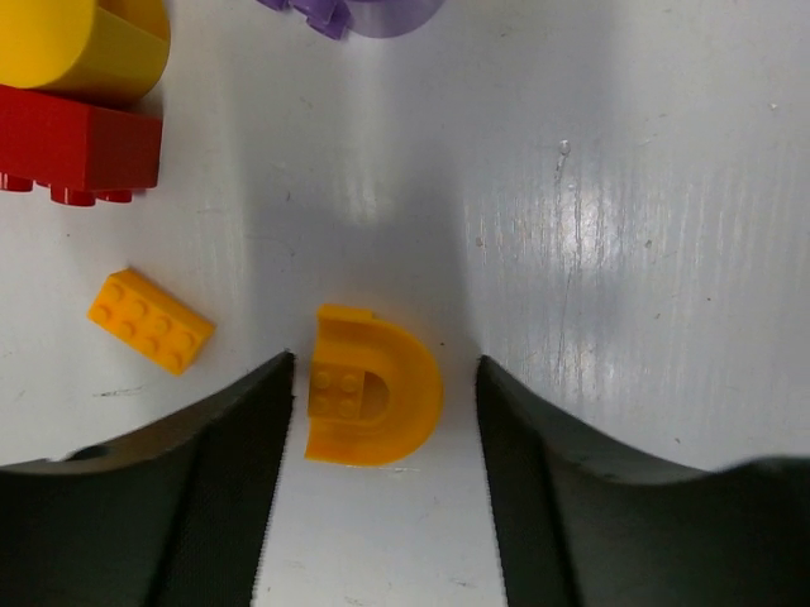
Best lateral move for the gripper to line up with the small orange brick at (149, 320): left.
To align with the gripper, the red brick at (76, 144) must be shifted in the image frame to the right.
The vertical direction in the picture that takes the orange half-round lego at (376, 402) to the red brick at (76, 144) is up.
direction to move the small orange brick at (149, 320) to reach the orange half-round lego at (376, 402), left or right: right
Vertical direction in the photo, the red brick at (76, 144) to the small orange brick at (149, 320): down.
